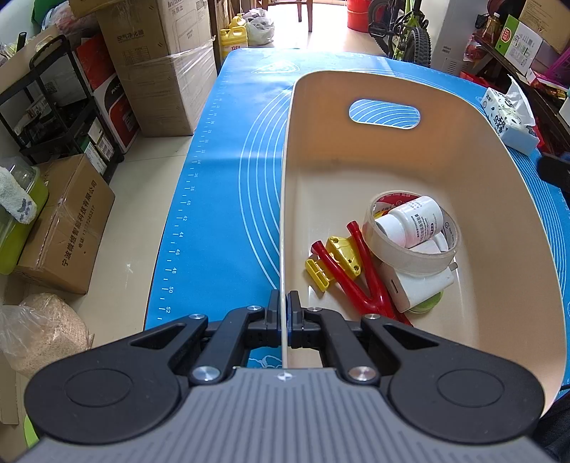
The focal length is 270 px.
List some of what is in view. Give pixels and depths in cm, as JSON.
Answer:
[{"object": "bin", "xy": [392, 171], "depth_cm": 29.5}]

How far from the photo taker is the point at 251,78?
0.402 m

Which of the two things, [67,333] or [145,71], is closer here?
[67,333]

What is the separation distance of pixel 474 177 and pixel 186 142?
38.90 inches

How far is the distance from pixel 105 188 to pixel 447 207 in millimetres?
959

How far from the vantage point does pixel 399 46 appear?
2.324ft

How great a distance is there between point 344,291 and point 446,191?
183 millimetres

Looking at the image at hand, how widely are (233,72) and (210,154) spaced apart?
0.217 m

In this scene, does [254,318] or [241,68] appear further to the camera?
[241,68]

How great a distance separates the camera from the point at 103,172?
2.690 ft

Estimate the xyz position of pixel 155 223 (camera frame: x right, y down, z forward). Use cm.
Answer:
(-42.0, -3.1, 78.7)

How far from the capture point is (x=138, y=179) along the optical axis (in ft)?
2.873

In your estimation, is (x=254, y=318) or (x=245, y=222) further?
(x=245, y=222)

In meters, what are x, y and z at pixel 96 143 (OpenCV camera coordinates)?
(-0.689, -0.326, 0.751)

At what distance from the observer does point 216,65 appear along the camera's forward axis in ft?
3.563

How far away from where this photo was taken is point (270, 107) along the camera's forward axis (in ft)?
1.181

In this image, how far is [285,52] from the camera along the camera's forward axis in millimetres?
456

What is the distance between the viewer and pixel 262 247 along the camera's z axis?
0.255 meters
